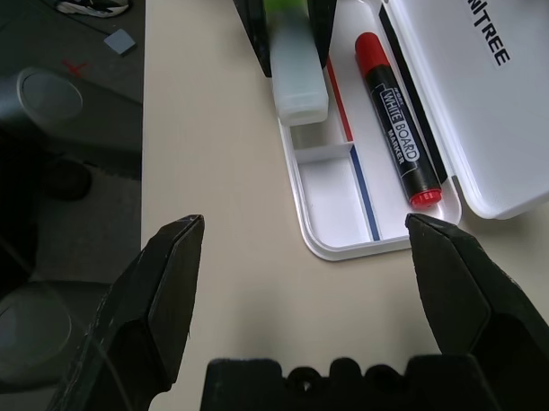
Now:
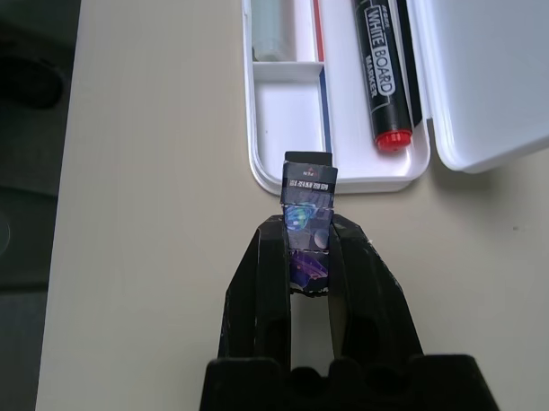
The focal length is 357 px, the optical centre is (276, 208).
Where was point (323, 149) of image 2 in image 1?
[365, 214]
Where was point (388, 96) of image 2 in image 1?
[414, 161]
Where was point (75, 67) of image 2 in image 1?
[144, 172]
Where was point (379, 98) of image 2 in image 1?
[407, 164]
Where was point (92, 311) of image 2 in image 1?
[180, 388]
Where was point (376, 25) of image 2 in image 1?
[392, 104]
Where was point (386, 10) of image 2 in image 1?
[398, 91]
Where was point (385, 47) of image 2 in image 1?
[403, 121]
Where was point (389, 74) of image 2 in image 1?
[412, 143]
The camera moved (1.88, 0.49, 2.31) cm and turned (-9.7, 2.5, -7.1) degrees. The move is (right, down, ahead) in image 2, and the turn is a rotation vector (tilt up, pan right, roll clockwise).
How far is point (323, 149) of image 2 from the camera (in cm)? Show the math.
Match in image 1: (365, 214)
Lens distortion: small
Corrected for the turn = (365, 214) rotated by (9.7, -2.5, 7.1) degrees = (352, 164)
Disparity in x = 352 - 323 = 29 px
Pixels from centre = 352 - 276 = 76 px
Depth = (focal length * move right - pixels from centre * move ahead) / disparity = (357 * 1.88 - 76 * 2.31) / 29 = (671.16 - 175.56) / 29 = 495.6 / 29 = 17.1 cm
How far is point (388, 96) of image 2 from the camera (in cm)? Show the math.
Match in image 1: (414, 161)
Lens distortion: small
Corrected for the turn = (414, 161) rotated by (9.7, -2.5, 7.1) degrees = (409, 116)
Disparity in x = 409 - 388 = 21 px
Pixels from centre = 409 - 276 = 133 px
Depth = (focal length * move right - pixels from centre * move ahead) / disparity = (357 * 1.88 - 133 * 2.31) / 21 = (671.16 - 307.23) / 21 = 363.93 / 21 = 17.3 cm
